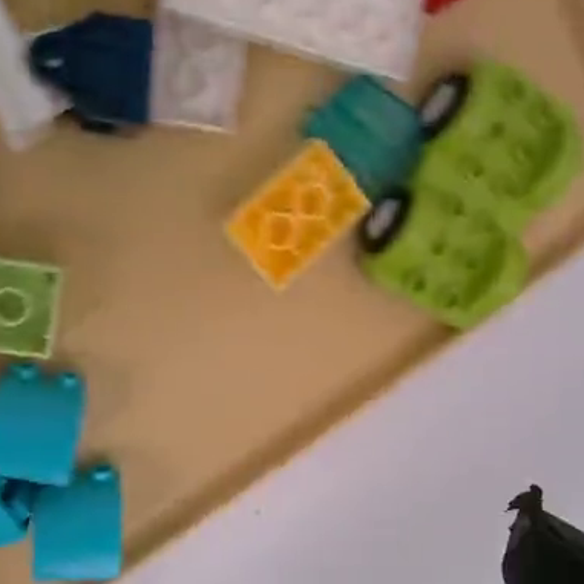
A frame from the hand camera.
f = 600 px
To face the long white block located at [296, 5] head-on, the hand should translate 1.1 inches right and 3.2 inches up.
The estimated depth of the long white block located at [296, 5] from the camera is 8.0 inches.
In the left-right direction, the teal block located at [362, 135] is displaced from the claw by 2.2 inches right.
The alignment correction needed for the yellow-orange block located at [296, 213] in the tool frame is 1.2 inches right and 0.5 inches up.
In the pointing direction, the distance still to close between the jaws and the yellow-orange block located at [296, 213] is 5.7 inches.
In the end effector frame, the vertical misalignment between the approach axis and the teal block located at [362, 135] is 1.5 inches up.
